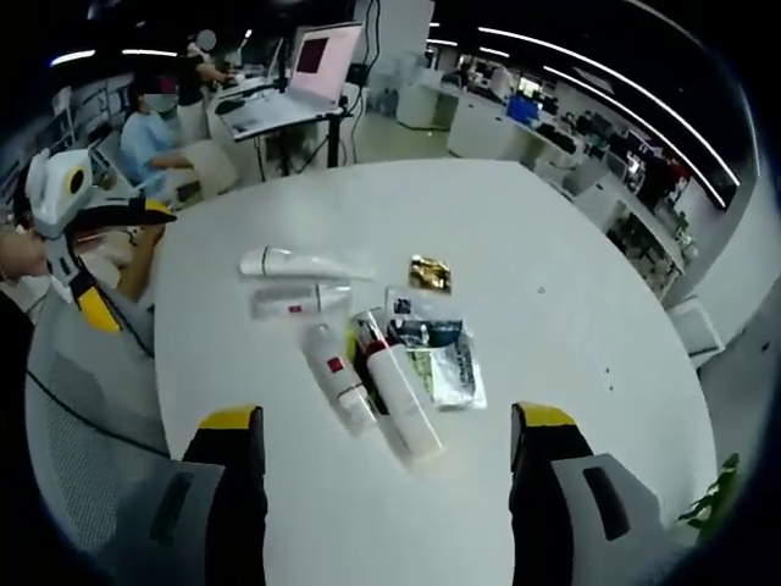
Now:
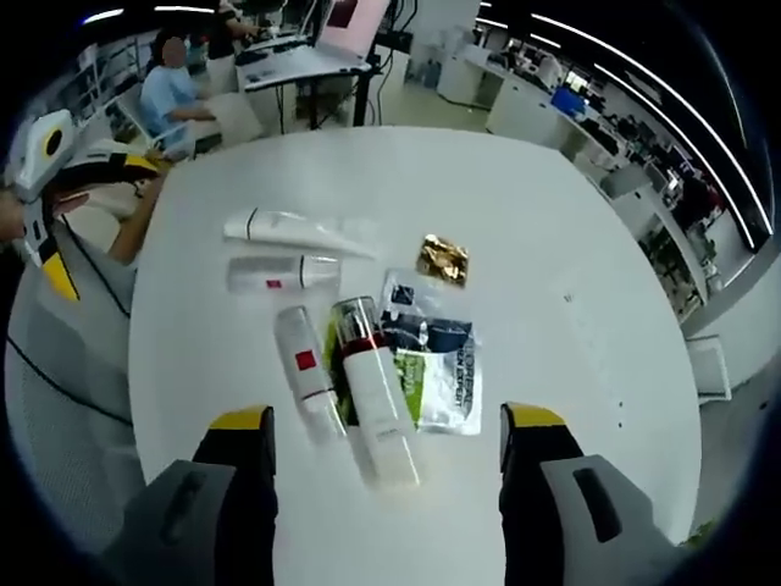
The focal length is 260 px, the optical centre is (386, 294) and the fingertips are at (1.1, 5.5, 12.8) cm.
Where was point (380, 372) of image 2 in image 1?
[396, 368]
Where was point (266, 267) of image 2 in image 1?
[288, 295]
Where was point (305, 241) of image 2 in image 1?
[312, 271]
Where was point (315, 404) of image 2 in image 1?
[349, 399]
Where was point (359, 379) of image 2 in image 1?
[383, 371]
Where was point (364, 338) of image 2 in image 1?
[380, 341]
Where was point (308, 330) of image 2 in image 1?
[332, 341]
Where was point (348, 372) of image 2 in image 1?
[371, 371]
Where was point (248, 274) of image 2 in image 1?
[272, 302]
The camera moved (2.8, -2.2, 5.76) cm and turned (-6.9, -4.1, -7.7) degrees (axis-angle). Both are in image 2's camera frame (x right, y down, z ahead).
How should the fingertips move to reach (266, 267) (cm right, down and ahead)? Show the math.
In image 1: (288, 295)
Lens distortion: too large to triangulate
Depth ≈ 24.3 cm
Right of the camera ≈ -12.2 cm
Down from the camera ≈ -2.7 cm
Offset = (right, down, depth) − fingertips = (-12.2, -2.7, 24.3) − (1.1, 5.5, 12.8) = (-13.3, -8.2, 11.5) cm
Would the fingertips close on that exact spot? no
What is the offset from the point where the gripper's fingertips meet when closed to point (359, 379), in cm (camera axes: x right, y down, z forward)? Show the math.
In image 1: (383, 371)
Lens distortion: small
Corrected for the turn = (383, 371) rotated by (6.9, 4.1, 7.7) degrees = (393, 338)
Parallax in y = 338 − 379 = -41 px
Pixels from centre = 338 − 294 = 44 px
Depth = (focal length × move down − pixels from centre × move ahead) ÷ parallax = (260 × (-2.2) − 44 × 5.76) ÷ (-41) = (-572 − 253.44) ÷ (-41) = -825.44 ÷ (-41) = 20.1 cm
Right of the camera ≈ -2.2 cm
Down from the camera ≈ 6.8 cm
Offset = (right, down, depth) − fingertips = (-2.2, 6.8, 20.1) − (1.1, 5.5, 12.8) = (-3.3, 1.3, 7.3) cm
Would the fingertips close on that exact spot? no
